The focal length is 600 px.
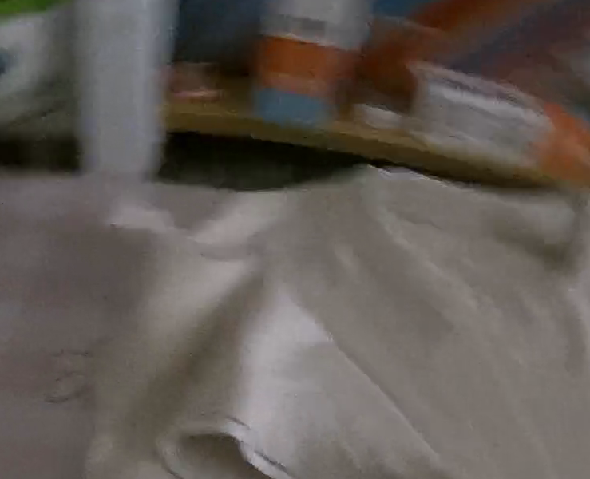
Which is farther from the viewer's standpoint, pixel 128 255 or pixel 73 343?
pixel 128 255

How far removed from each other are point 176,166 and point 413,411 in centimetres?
22.7

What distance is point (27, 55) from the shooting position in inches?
15.45

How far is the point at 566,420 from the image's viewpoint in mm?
254

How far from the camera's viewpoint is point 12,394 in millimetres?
225

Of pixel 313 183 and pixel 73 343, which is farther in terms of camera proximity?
pixel 313 183

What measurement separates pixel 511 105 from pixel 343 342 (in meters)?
0.219

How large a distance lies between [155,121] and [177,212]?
7.5cm

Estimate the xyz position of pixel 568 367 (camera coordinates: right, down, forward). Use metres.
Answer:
(0.142, 0.062, 0.283)

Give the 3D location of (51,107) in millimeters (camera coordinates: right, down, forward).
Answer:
(-182, -107, 422)

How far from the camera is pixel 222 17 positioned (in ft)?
1.310

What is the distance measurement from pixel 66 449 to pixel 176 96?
0.793ft

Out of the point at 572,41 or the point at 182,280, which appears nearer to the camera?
the point at 182,280

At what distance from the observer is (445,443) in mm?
234

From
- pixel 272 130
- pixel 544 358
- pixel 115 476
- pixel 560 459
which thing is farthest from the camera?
pixel 272 130

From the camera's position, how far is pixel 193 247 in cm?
31.6

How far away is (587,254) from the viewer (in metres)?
0.356

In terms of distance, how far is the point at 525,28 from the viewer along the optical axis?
403 mm

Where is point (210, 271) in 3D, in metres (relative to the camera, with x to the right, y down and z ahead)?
(-0.042, 0.015, 0.294)

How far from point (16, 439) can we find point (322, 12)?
274mm

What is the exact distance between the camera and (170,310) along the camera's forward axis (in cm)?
27.0

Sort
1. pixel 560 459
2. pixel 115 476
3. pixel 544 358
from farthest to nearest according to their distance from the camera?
1. pixel 544 358
2. pixel 560 459
3. pixel 115 476

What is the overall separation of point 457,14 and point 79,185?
281mm
